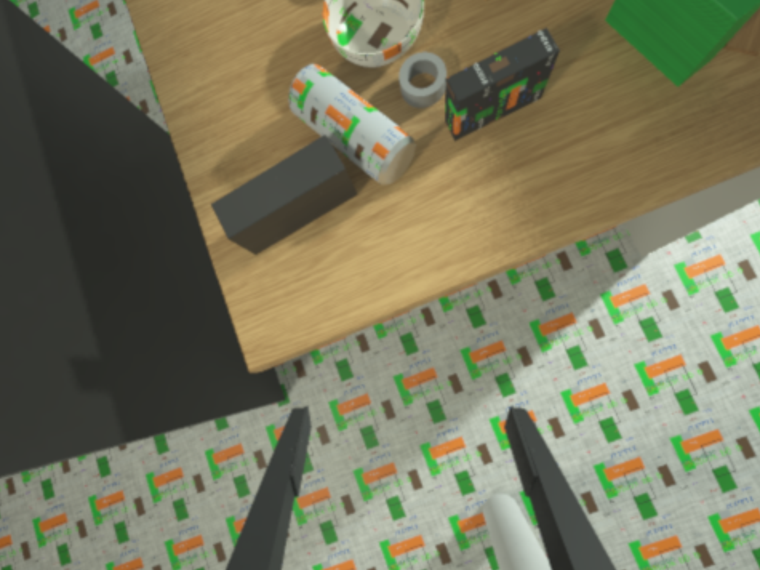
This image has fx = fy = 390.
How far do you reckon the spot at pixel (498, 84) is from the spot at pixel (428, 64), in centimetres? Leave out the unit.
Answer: 10.1
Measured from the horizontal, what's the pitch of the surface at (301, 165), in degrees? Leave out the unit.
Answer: 0
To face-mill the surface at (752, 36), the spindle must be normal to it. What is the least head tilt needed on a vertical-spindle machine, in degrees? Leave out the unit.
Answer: 0
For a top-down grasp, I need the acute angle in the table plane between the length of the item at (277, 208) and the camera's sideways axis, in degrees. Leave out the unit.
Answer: 29
